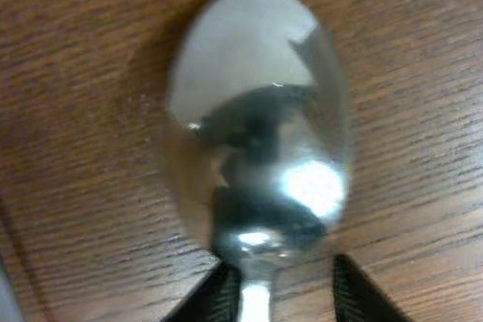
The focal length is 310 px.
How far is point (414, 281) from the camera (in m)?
0.104
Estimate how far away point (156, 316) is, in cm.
10.5
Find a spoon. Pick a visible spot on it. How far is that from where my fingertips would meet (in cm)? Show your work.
Where the fingertips would meet: pixel (285, 270), depth ≈ 9.5 cm
Spoon: pixel (259, 98), depth ≈ 7.1 cm
Ahead = object depth - fingertip depth = 7.1 - 9.5 = -2.4 cm
Right of the fingertips ≈ -0.6 cm
Down from the fingertips ≈ -4.8 cm
Straight-line distance = √(ahead² + right² + down²) = √((-2.4)² + (-0.6)² + (-4.8)²) = 5.4 cm
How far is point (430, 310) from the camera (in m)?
0.109
